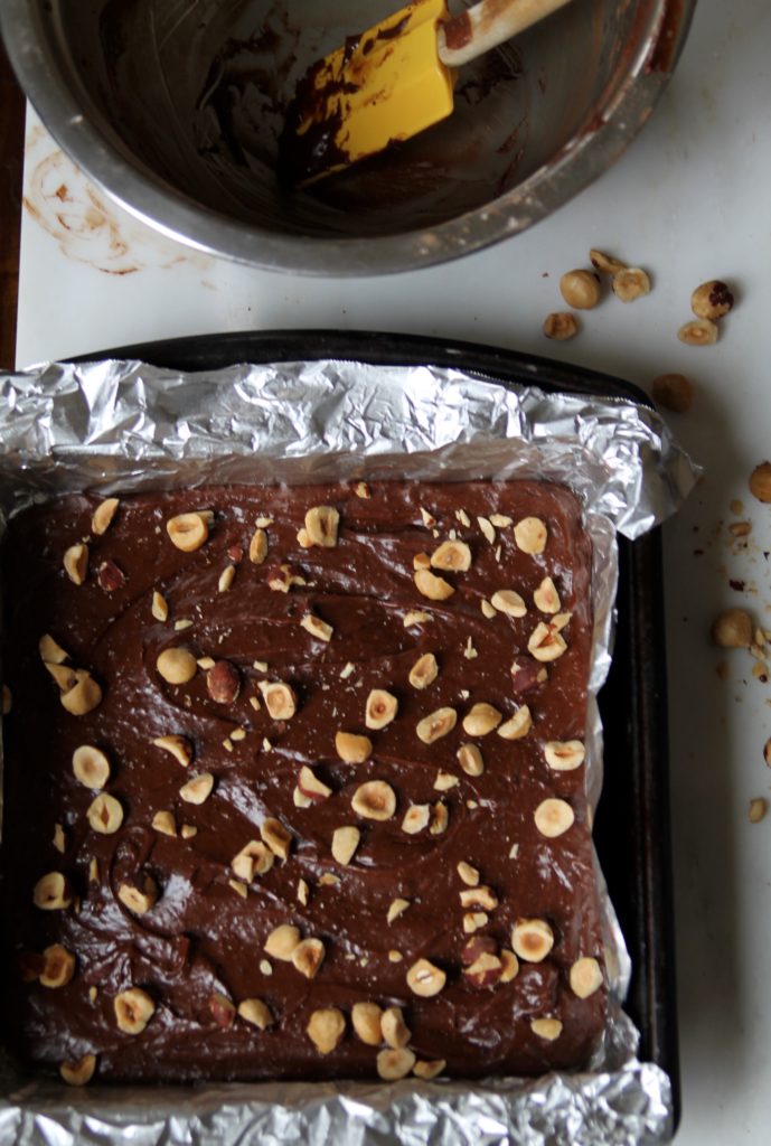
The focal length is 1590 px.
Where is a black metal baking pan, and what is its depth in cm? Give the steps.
Pixel: (630, 663)
Edge pixels: (373, 336), (676, 1120)
Span in the image = √((676 − 373)² + (1120 − 336)²) = 841 px
Actual span ≈ 26.5 cm
Distance from the camera = focal length × actual span / span in the image = 1590 × 26.5 / 841 = 50.1 cm
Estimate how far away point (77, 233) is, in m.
0.555
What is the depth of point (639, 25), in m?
0.463
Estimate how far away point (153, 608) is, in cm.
50.9
